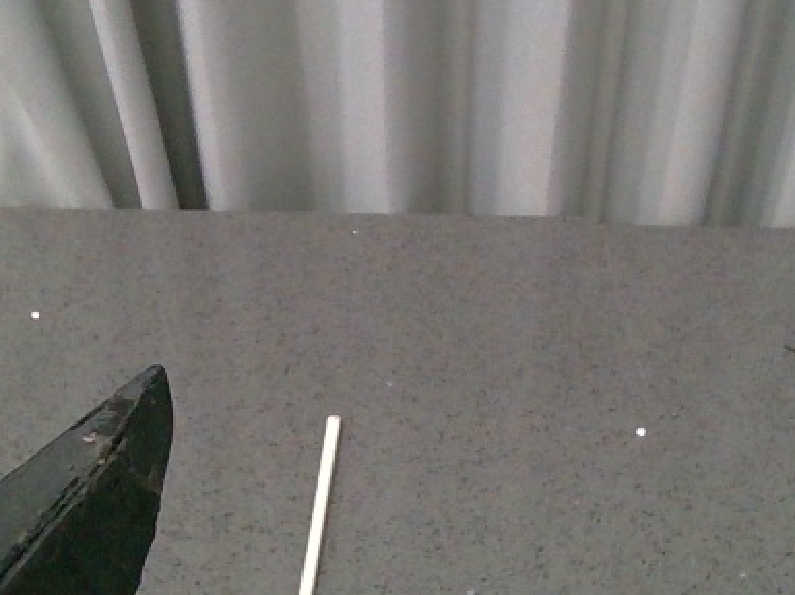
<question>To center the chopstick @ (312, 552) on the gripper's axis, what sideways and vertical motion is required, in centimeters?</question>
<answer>6.5 cm left and 28.4 cm down.</answer>
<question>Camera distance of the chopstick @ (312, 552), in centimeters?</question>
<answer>Looks like 40.7 cm.</answer>
